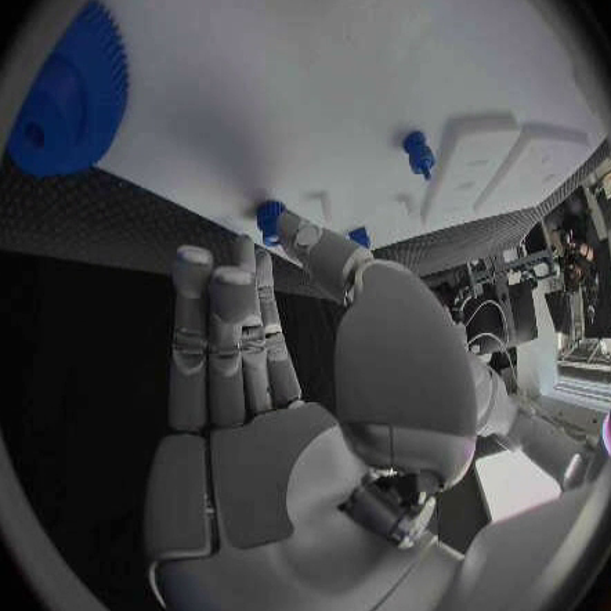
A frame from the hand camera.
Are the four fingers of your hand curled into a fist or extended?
They are extended rather than curled into a fist.
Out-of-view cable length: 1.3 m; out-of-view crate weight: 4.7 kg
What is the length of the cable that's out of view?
1.3 m
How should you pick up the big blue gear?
Grip it firmly by opposite sides of its body, taking care not to press hard on the teeth.
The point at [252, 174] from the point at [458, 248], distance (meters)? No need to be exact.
About 0.41 meters
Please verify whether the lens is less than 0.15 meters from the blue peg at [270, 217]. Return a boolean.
True
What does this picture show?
It shows your grey robotic hand beside a white surface with several blue parts on it, including a large toothed gear, with a cluttered workspace in the background.
